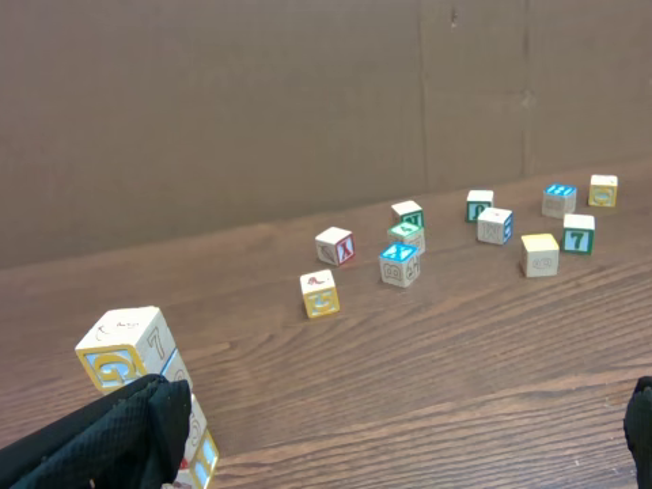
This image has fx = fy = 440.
How broad is the butterfly cube @ 398,257? Answer in a sentence. -> The butterfly cube @ 398,257 has a width of 0.040 m.
How do the butterfly cube @ 398,257 and the yellow cube @ 603,182 compare, which is closer to the camera? Answer in a sentence. -> Of the butterfly cube @ 398,257 and the yellow cube @ 603,182, the one in front from the camera's view is the butterfly cube.
